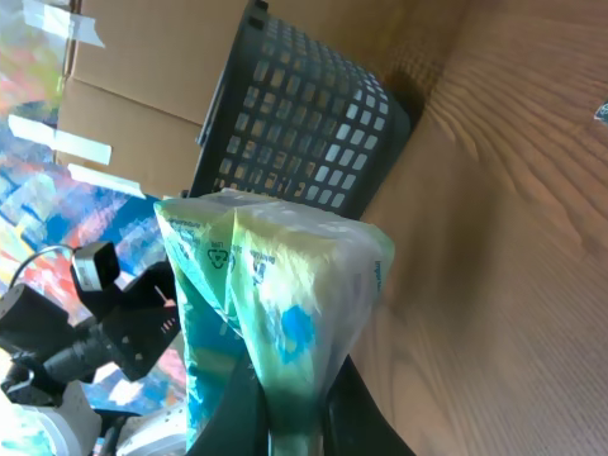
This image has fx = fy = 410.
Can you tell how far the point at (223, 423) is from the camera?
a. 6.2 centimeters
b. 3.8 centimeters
a
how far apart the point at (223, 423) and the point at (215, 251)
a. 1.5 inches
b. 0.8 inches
a
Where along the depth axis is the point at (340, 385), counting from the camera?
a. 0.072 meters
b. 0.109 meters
a
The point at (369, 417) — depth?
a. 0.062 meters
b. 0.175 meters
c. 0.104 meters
a
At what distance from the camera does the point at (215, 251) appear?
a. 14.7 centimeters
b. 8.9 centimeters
b
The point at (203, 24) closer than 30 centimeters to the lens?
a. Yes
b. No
b
